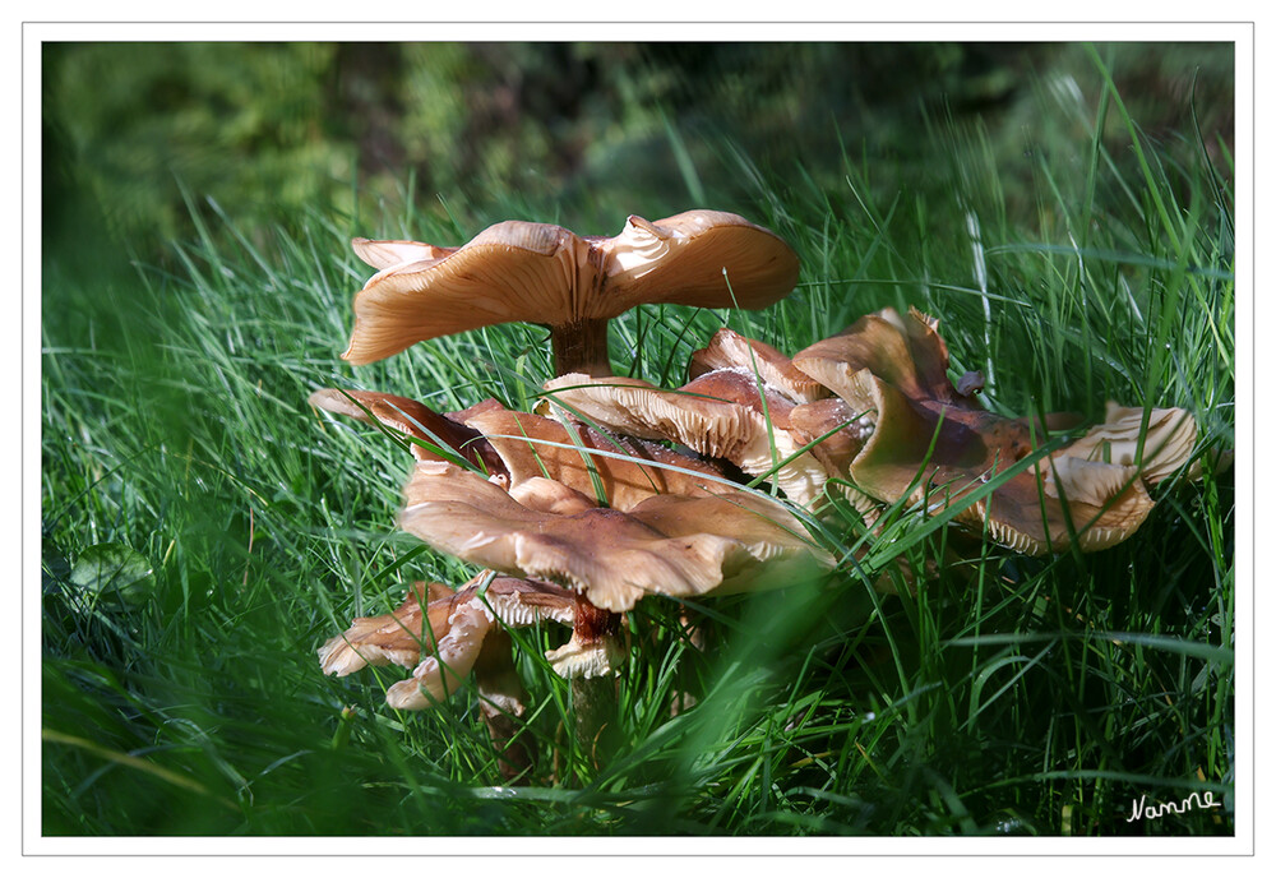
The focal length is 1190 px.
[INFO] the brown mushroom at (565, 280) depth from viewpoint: 26 centimeters
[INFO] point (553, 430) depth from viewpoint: 26 centimeters
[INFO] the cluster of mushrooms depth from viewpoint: 26 centimeters
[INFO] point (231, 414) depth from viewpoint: 38 centimeters
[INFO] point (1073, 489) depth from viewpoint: 24 centimeters
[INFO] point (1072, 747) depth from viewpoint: 26 centimeters
